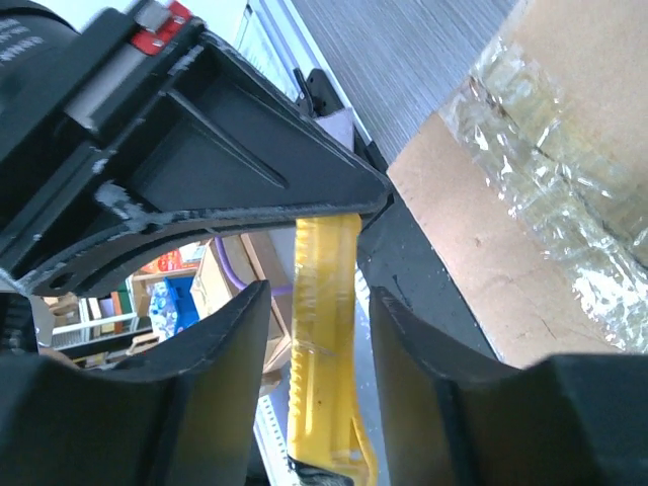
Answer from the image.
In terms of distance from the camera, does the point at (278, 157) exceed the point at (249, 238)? No
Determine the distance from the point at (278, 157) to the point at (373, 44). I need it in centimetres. 32
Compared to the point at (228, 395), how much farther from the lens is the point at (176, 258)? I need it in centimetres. 62
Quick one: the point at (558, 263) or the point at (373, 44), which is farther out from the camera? point at (373, 44)
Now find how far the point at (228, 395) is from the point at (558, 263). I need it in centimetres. 16
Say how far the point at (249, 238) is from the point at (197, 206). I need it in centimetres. 47
